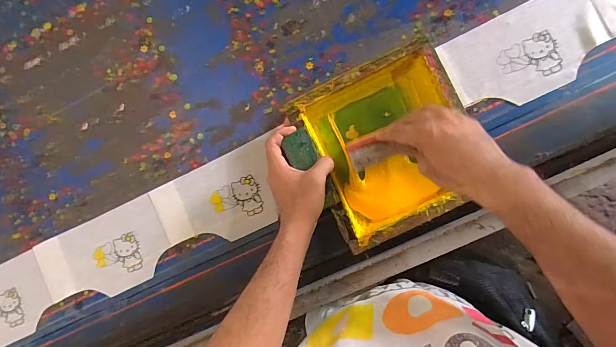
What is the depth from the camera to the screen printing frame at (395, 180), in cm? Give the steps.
Edges: (292, 167), (453, 86)
Actual size parallel to the image plane ≈ 27.4 cm
Size in the image = √((453 - 292)² + (167 - 86)²) = 180 px
Focal length ≈ 330 px
Depth = focal length · actual size / size in the image = 330 · 27.4 / 180 = 50.2 cm
